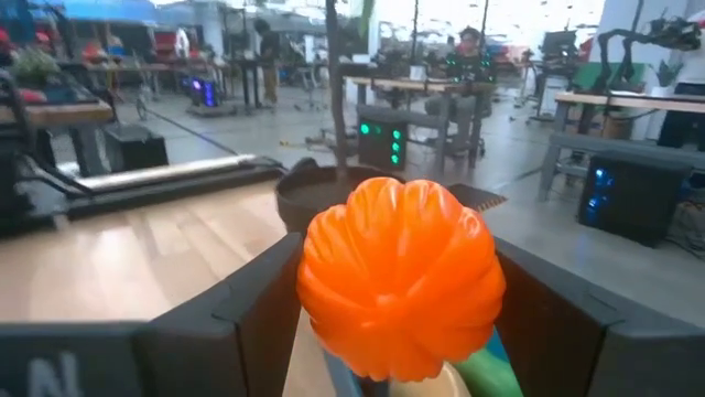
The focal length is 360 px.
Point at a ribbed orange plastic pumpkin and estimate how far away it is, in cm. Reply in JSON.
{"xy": [399, 276], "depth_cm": 7.6}
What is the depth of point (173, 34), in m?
4.761
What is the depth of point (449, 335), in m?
0.077
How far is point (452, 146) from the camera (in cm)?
345.4
